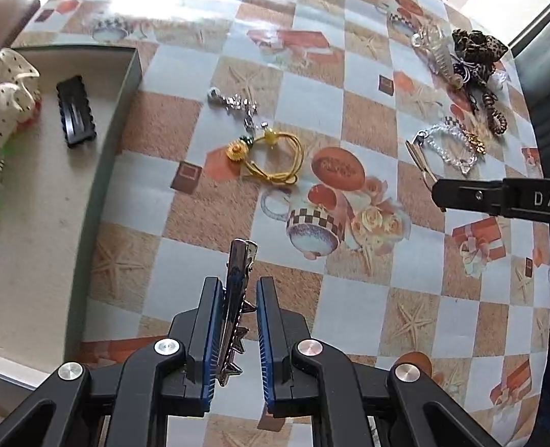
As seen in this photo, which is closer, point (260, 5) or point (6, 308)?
point (6, 308)

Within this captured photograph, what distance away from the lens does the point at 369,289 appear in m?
0.263

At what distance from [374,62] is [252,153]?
0.205m

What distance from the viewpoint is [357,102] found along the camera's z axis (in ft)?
1.010

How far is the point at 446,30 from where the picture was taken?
1.285ft

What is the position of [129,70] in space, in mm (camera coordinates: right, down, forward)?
(-120, -128, 222)

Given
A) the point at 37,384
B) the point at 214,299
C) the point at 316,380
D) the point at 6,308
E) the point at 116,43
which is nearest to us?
the point at 316,380

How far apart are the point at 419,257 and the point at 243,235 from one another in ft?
0.560

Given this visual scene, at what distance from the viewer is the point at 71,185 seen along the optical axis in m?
0.217

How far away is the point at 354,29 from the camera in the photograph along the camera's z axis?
34.0 cm

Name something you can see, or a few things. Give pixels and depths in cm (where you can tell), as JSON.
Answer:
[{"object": "yellow elastic hair tie", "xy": [277, 158]}, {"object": "silver metal hair clip", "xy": [236, 290], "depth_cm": 11.9}, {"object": "shallow grey-walled tray", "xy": [114, 142], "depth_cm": 22.6}]

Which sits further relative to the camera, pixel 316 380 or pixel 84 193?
pixel 84 193

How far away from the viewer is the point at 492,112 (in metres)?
0.351

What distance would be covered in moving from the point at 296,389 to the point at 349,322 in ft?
0.627

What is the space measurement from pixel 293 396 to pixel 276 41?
33.7 centimetres

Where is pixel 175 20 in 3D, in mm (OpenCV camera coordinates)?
(-105, -224, 284)

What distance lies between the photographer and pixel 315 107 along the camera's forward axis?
0.963 ft

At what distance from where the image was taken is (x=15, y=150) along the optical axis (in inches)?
8.16
